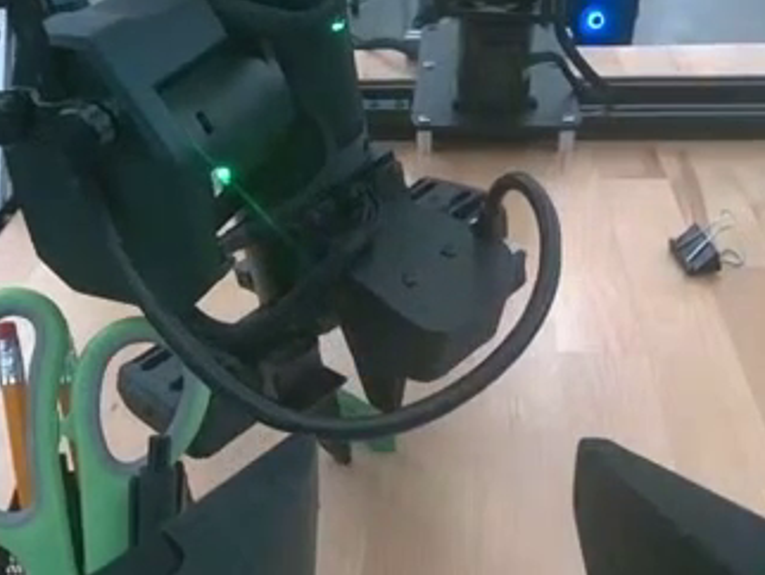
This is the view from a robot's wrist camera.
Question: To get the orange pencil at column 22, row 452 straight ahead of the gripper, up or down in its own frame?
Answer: Down.

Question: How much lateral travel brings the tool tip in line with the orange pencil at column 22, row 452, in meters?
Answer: Left: 0.116 m.

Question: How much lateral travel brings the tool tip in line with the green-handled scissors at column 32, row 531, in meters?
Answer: Left: 0.109 m.

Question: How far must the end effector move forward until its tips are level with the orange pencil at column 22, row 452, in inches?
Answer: Around 4.2 in.

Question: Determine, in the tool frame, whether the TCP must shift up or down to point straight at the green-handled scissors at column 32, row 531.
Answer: Down.

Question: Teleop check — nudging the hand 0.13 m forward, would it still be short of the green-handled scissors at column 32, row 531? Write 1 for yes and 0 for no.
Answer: 0

